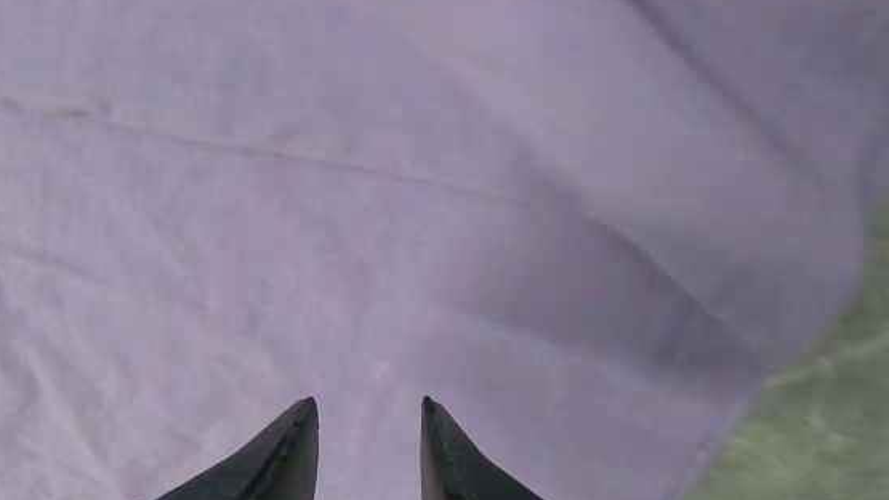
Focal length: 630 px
fingertip-to-cloth @ (553, 194) distance (inches):
2.9
